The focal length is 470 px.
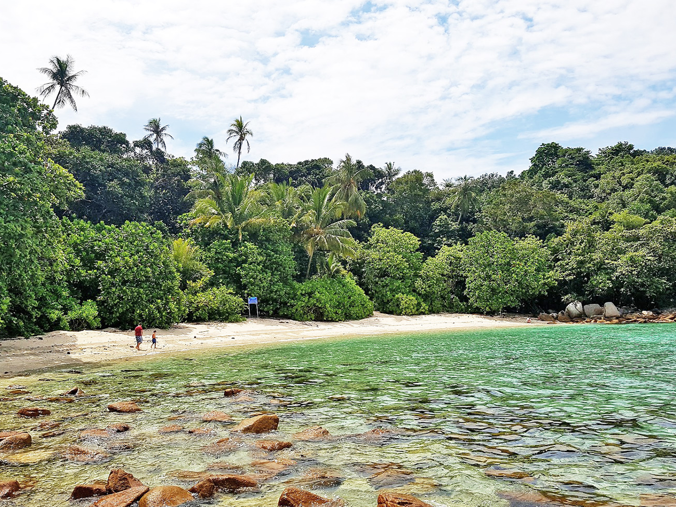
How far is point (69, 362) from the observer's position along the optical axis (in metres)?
15.1

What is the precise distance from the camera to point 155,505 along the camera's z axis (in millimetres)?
4016

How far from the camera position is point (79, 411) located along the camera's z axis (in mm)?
7986

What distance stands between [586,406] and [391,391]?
3.55 metres

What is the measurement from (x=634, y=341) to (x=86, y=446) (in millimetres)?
22201

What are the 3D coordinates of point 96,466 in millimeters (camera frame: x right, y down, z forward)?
(-2779, 2444, 5253)

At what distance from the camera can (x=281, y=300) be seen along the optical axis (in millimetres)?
30698

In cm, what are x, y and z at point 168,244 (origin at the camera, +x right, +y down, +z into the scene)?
(-996, -55, 2693)

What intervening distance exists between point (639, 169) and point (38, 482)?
61.9 meters

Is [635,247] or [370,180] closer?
[635,247]

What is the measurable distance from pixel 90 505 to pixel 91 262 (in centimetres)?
2079

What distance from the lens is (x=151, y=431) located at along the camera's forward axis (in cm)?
674

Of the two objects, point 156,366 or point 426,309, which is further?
point 426,309

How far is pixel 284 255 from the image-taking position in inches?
1208

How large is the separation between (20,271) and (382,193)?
47031mm

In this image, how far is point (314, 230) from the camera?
32.8 m

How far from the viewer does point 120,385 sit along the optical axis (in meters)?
10.8

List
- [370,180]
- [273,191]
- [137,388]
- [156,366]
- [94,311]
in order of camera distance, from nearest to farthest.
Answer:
[137,388]
[156,366]
[94,311]
[273,191]
[370,180]

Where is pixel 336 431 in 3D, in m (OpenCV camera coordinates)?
(-0.02, 2.57, 6.73)

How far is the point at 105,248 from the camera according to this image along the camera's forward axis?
22.4 metres

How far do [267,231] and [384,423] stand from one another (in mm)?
24466

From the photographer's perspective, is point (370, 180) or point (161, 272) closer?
point (161, 272)

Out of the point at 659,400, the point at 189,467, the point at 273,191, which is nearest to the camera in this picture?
the point at 189,467
